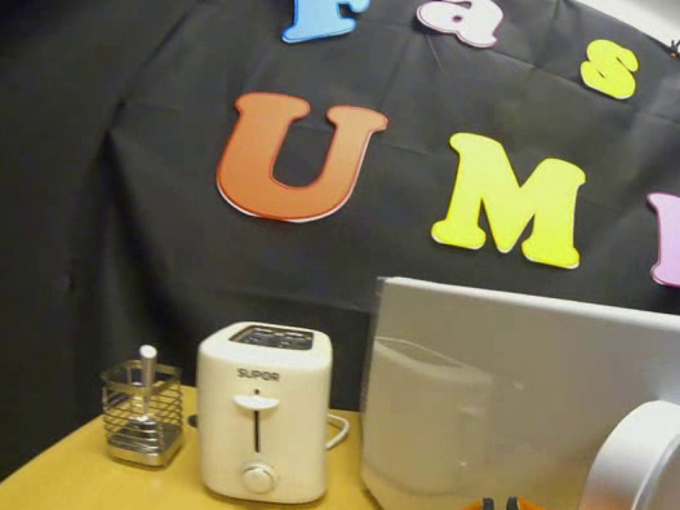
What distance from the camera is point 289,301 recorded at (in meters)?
0.74

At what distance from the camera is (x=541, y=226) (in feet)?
2.65

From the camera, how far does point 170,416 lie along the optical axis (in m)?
0.38

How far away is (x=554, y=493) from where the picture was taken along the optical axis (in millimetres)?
123

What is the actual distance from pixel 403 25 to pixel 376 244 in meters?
0.62

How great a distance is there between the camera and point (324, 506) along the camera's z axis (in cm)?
31.0

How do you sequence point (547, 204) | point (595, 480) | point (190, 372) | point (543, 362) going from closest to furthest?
point (595, 480) < point (543, 362) < point (190, 372) < point (547, 204)

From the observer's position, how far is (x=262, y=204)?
766 millimetres

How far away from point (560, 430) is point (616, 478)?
49 mm

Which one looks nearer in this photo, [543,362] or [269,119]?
[543,362]

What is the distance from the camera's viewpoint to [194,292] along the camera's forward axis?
72.9cm

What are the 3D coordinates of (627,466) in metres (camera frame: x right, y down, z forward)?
(0.079, 0.070, 0.083)

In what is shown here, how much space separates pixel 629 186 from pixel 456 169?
1.513ft

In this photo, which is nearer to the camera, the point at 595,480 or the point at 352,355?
the point at 595,480

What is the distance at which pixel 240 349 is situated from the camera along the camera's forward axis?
1.082 ft

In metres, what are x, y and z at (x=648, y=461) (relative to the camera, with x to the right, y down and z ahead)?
(0.084, 0.067, 0.078)

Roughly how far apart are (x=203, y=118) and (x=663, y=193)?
1.12 metres

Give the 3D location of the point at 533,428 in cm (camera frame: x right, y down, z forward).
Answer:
(7.9, 8.4, 14.6)

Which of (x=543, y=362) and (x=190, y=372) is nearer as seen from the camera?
(x=543, y=362)

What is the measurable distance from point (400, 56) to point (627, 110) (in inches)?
24.53

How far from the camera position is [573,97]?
862mm

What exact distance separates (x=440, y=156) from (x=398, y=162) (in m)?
0.09

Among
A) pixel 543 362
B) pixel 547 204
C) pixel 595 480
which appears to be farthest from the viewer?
pixel 547 204
